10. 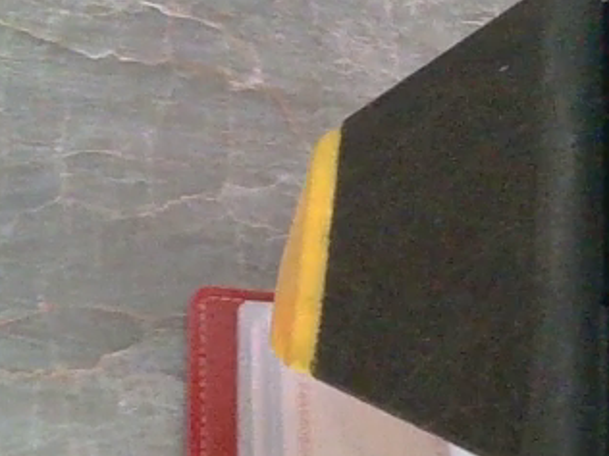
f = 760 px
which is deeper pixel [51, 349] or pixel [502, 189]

pixel [51, 349]

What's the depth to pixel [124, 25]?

about 23.4 centimetres

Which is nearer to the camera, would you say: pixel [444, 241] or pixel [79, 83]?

pixel [444, 241]

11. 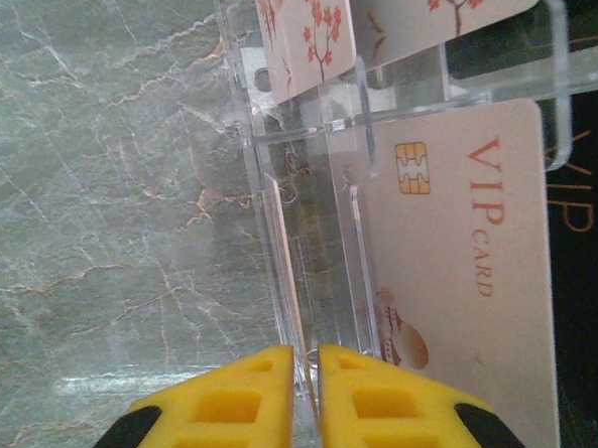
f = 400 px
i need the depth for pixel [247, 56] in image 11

about 12.4 centimetres

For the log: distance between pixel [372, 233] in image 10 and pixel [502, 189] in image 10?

about 1.8 centimetres

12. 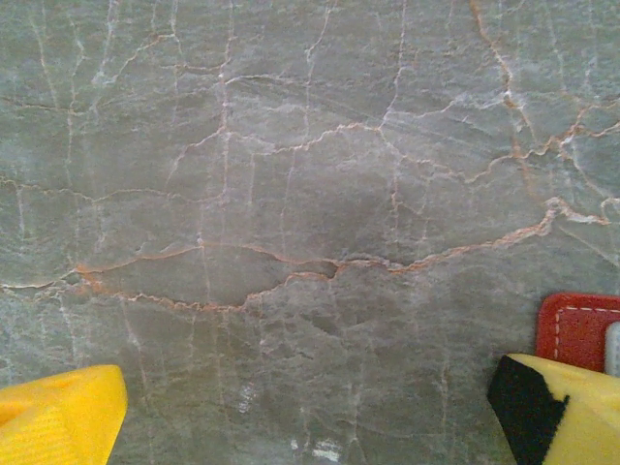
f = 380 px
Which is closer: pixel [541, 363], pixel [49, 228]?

pixel [541, 363]

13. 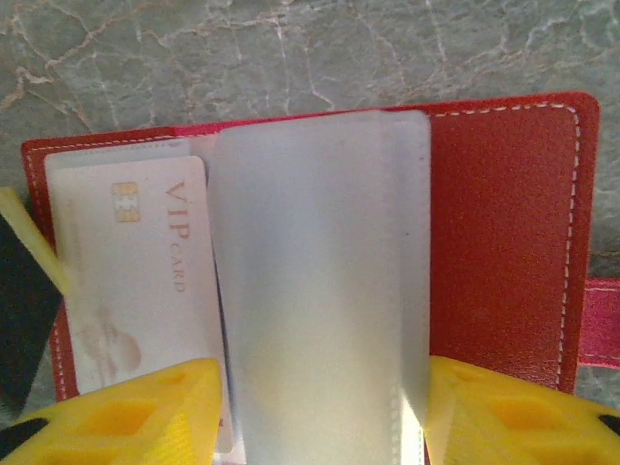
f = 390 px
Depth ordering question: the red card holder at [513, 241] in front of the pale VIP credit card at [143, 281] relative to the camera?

yes

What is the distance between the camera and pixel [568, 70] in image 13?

about 8.2 centimetres

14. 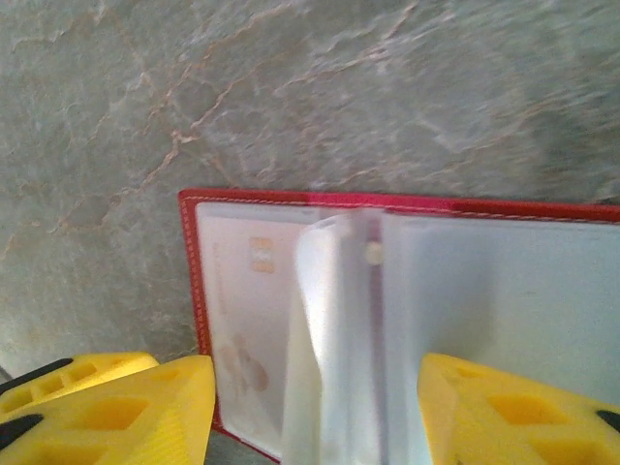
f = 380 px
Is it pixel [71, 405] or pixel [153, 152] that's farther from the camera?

pixel [153, 152]

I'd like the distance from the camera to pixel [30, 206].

about 24.5 centimetres

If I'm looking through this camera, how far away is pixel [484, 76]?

about 8.3 centimetres

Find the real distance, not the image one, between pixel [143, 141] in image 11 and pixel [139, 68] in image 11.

about 2.3 centimetres

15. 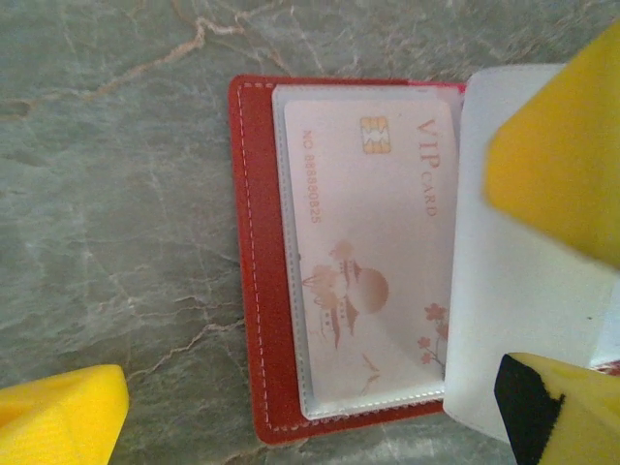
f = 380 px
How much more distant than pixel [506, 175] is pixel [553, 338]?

about 2.6 centimetres

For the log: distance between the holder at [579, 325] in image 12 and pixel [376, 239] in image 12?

about 5.2 centimetres

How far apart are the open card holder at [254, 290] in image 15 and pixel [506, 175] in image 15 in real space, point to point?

about 6.9 centimetres

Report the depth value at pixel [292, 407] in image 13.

about 9.6 centimetres

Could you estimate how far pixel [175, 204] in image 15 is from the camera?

about 11.0 centimetres

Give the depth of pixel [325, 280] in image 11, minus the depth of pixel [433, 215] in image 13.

4.4 centimetres

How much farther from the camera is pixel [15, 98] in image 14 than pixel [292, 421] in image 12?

12.1 centimetres

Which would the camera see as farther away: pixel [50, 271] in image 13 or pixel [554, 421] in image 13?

pixel [50, 271] in image 13

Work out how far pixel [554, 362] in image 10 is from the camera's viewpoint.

about 7.3 centimetres

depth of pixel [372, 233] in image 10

about 9.5 centimetres

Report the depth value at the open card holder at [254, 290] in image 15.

about 10.8 centimetres

